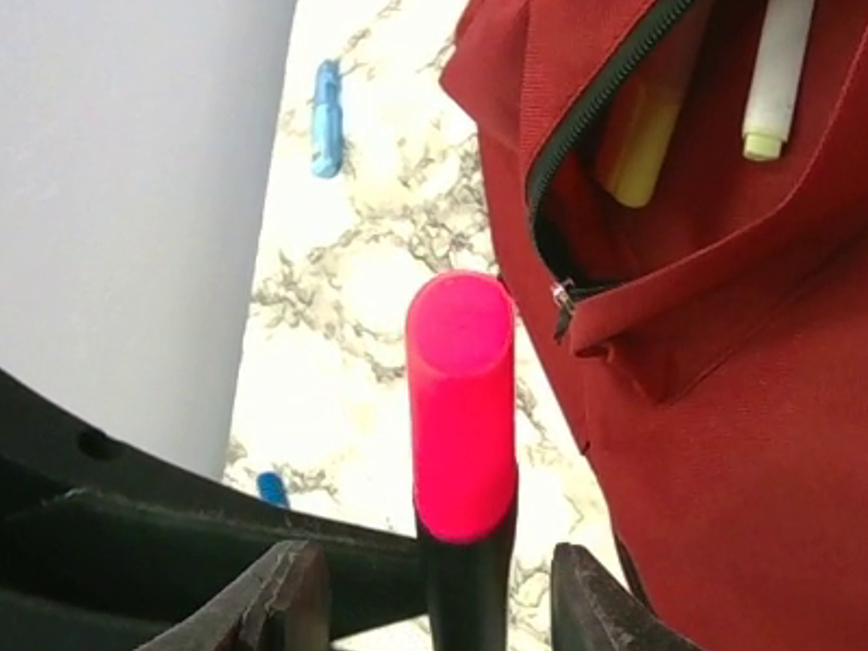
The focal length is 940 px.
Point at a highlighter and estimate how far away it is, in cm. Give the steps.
Location: (461, 317)
Opposite edges: (417, 518), (515, 516)
Size in pixels = √((515 - 417)² + (518 - 516)²) = 98 px
Physical size ≈ 1.5 cm
Depth = focal length · physical size / size in pixels = 940 · 1.5 / 98 = 14.4 cm
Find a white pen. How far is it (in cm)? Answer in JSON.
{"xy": [793, 46], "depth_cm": 26.2}
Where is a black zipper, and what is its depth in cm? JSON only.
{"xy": [576, 287], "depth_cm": 29.2}
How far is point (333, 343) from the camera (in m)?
0.61
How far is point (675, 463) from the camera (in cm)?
29.3
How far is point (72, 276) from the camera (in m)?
0.71
